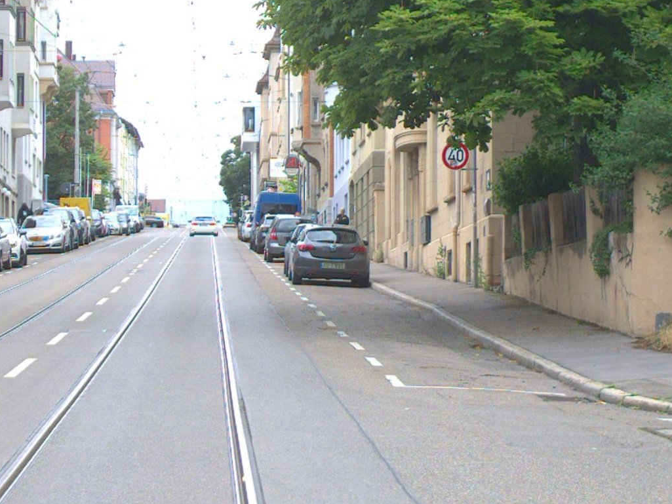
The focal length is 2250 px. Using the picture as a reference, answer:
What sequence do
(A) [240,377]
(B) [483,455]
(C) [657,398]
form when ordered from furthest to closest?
1. (A) [240,377]
2. (C) [657,398]
3. (B) [483,455]

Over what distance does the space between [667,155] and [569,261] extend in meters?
7.18

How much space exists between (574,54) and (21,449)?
1643 cm

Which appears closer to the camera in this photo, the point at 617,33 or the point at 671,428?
the point at 671,428

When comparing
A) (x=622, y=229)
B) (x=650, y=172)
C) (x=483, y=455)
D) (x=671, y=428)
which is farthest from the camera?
(x=622, y=229)

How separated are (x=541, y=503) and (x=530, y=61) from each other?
18040 millimetres

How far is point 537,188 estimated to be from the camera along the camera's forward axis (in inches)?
1556

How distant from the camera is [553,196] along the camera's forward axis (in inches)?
1548

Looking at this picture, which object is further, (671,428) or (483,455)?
(671,428)

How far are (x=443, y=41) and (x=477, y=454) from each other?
51.2ft

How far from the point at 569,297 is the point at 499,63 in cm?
536

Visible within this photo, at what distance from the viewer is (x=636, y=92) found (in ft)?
111

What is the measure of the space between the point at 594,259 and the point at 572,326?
163cm

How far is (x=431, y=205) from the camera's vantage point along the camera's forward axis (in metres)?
59.5

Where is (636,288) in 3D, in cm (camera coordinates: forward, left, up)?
(3021, -401, -49)

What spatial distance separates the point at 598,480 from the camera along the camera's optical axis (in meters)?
14.3

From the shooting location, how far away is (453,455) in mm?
15617

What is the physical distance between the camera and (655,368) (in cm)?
2473

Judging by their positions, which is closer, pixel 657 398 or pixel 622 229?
pixel 657 398

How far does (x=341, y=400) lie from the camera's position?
67.7 ft

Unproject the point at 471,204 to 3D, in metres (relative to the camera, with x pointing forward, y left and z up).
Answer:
(50.95, -3.06, 1.06)

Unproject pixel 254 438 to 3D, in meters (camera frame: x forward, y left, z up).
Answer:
(16.90, 0.61, -1.40)

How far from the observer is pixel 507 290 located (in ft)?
140
